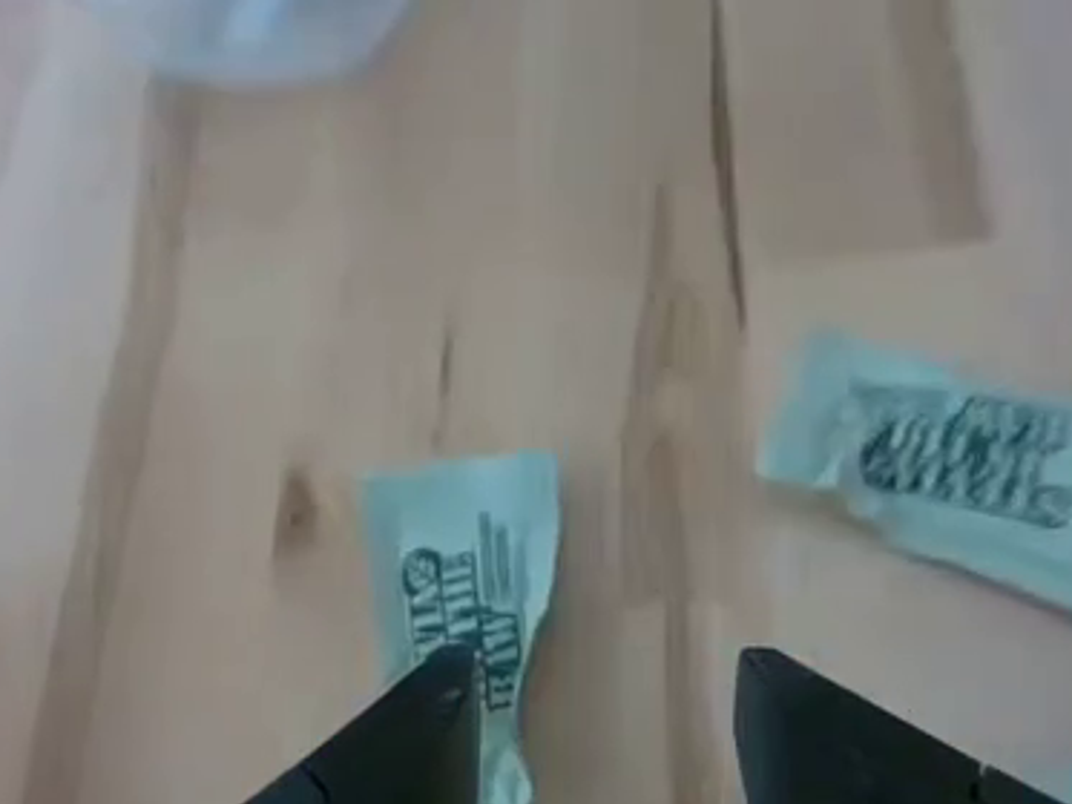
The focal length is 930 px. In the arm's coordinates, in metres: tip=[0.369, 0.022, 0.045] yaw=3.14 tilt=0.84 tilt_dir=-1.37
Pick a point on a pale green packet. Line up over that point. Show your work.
Pale green packet: pixel (469, 601)
Where the gripper would land: (647, 760)
Gap right in the image ≈ -0.026 m
Gap up in the image ≈ 0.025 m
Image right, in the arm's axes = (cos(yaw), sin(yaw)) = (cos(3.14), sin(3.14)) = (-1.000, 0.002)
Image up, in the arm's axes = (-sin(yaw), cos(yaw)) = (-0.002, -1.000)
Move = gap right × image right + gap up × image up = -0.026 × (-1.000, 0.002) + 0.025 × (-0.002, -1.000) = (0.026, -0.025) m
Target = tip + move = (0.369, 0.022) + (0.026, -0.025) = (0.395, -0.003) m
Length of the move = √(0.026² + (-0.025)²) = 0.036 m
Lined up already (within 0.02 m)? 0.036 ≥ 0.02, so no
